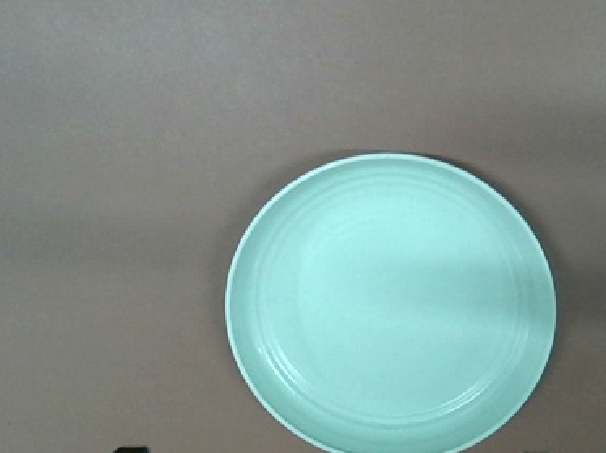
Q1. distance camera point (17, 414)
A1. 46.6 cm

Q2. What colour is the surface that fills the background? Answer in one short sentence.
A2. The surface is a dull greyish brown.

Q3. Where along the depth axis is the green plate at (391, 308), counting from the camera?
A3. 39.4 cm

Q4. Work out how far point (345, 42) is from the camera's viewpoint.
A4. 36.9 cm

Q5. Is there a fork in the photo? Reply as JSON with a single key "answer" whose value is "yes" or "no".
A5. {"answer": "no"}

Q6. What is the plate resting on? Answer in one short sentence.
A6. The plate is resting on a plain, flat surface.

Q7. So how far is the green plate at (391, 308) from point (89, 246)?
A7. 20.0 cm

